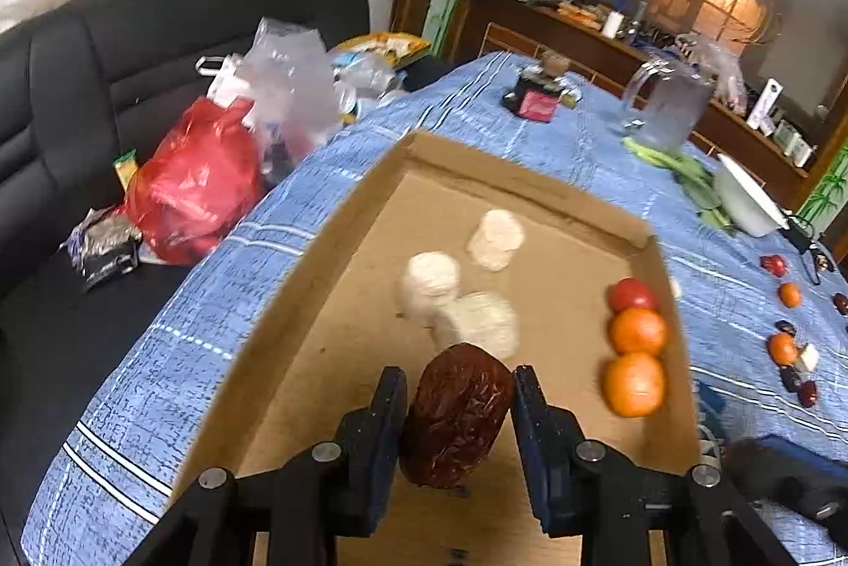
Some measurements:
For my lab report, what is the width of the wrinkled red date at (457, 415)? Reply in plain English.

The span of the wrinkled red date at (457, 415) from edge to edge is 2.6 centimeters.

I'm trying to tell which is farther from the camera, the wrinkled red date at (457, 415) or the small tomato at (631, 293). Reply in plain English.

Seen from the camera, of the wrinkled red date at (457, 415) and the small tomato at (631, 293) the further one is the small tomato.

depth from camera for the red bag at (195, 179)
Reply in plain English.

The distance from the camera to the red bag at (195, 179) is 45.6 centimeters.

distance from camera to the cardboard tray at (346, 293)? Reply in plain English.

The camera's distance to the cardboard tray at (346, 293) comes out to 20.0 centimeters.

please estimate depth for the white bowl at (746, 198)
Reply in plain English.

The white bowl at (746, 198) appears at a camera distance of 40.1 centimeters.

